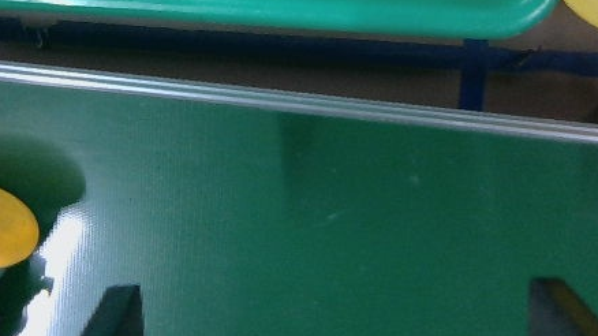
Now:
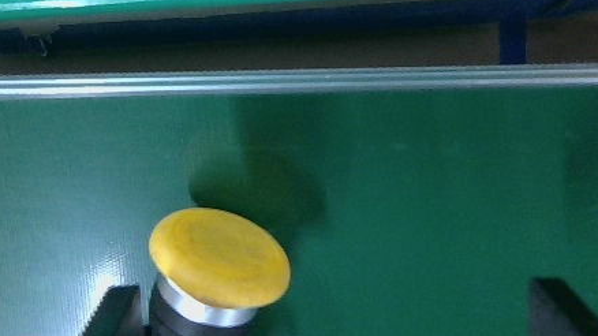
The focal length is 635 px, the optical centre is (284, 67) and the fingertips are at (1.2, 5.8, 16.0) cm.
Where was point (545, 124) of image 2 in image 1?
[504, 166]
